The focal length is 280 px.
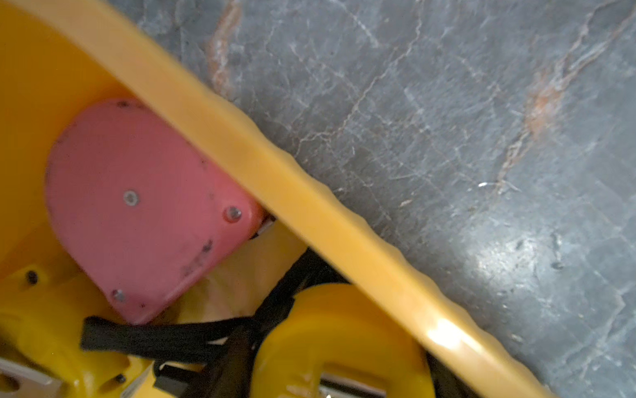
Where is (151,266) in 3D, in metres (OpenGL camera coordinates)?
(-0.048, -0.018, -0.084)

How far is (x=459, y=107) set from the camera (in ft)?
0.294

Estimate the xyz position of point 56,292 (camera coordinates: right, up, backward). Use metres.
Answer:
(-0.080, -0.027, -0.091)

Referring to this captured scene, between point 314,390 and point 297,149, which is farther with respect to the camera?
point 297,149

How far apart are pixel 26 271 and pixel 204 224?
64 mm

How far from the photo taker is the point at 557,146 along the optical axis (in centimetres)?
8.8

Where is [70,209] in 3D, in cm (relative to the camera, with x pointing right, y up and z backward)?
(-7.1, -0.3, -8.4)

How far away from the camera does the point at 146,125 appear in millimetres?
76

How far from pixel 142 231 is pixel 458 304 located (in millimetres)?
109

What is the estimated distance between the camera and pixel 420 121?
3.63 inches

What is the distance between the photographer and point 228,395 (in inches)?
3.01

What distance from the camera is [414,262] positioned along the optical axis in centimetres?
10.2

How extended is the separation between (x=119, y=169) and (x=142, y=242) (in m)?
0.020

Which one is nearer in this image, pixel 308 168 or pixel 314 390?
pixel 314 390

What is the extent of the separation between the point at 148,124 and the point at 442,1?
9.5 centimetres

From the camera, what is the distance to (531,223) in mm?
94

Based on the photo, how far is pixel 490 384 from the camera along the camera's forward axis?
68 mm

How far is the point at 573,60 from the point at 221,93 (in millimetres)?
118

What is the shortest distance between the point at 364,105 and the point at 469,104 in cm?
3.5

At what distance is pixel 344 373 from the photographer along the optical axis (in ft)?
0.248
